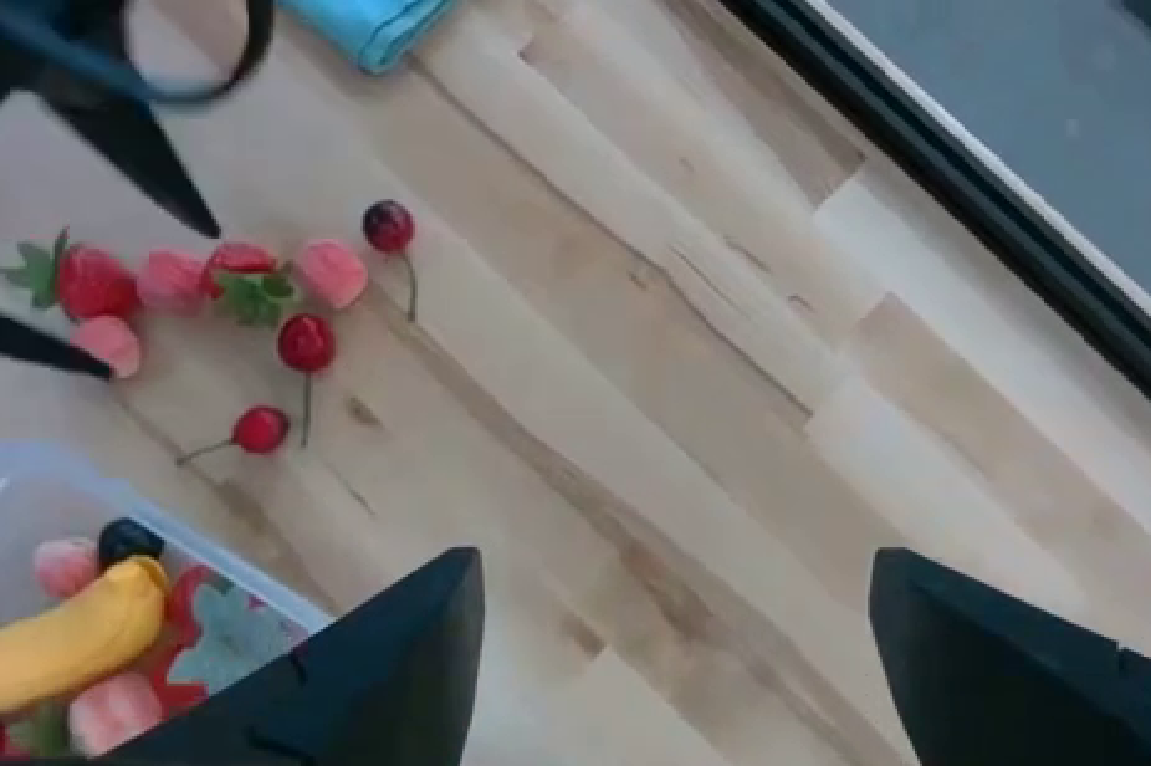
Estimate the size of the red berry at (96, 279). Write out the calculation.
True size ≈ 3.0 cm
Opposite edges: (96, 249), (96, 317)
Size in pixels = 317 - 249 = 68 px
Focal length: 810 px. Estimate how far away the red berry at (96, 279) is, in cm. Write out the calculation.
Distance from the camera = focal length × true size / size in pixels = 810 × 3.0 / 68 = 35.7 cm
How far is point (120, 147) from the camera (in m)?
0.234
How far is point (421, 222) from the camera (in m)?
0.391
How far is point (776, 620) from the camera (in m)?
0.374
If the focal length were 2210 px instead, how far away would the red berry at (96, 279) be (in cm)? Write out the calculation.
Distance from the camera = focal length × true size / size in pixels = 2210 × 3.0 / 68 = 97.5 cm
